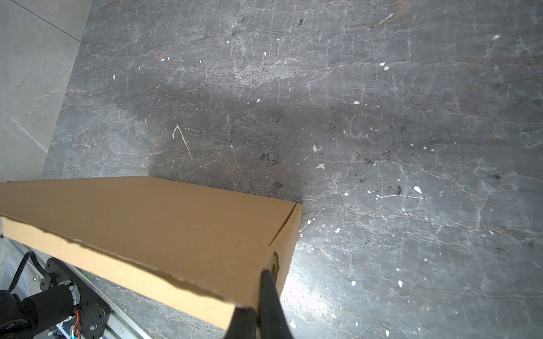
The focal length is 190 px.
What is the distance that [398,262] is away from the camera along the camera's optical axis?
0.22m

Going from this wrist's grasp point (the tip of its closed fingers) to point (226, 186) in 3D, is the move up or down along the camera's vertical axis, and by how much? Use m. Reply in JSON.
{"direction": "up", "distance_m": 0.026}

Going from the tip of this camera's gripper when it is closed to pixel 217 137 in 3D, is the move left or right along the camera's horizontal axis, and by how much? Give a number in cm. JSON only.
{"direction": "left", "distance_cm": 6.9}

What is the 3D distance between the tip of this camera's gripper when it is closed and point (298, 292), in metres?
0.20

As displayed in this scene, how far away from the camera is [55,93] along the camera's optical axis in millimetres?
491

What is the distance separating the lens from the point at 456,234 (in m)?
0.21

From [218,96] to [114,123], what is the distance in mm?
244

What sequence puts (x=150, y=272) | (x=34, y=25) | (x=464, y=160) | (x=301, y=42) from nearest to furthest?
(x=150, y=272)
(x=464, y=160)
(x=301, y=42)
(x=34, y=25)

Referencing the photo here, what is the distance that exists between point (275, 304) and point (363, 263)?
0.706 ft

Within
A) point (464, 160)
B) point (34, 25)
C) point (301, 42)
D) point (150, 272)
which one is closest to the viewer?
point (150, 272)

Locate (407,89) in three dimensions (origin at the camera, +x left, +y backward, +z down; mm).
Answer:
(-180, -233, -93)

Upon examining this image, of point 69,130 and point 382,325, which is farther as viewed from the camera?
point 69,130

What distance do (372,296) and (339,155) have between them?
0.17 metres

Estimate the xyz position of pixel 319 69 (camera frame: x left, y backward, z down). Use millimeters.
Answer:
(-83, -267, -133)

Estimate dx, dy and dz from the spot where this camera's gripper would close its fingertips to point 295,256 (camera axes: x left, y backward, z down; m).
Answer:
(-0.050, -0.167, 0.060)

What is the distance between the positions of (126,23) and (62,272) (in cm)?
51.2

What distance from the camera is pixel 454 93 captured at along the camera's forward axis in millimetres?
218

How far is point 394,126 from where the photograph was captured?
0.23 m

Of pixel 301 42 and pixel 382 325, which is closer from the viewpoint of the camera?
pixel 382 325

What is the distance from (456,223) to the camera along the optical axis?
21.0cm

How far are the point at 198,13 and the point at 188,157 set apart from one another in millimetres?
246

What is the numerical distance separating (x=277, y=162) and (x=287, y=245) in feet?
0.49

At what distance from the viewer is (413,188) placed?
225 millimetres

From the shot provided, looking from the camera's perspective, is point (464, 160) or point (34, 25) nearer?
point (464, 160)

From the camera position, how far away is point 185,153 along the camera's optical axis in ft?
1.08

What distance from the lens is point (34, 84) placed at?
1.498 feet

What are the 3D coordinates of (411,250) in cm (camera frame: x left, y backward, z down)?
(-17.7, -22.1, 8.8)
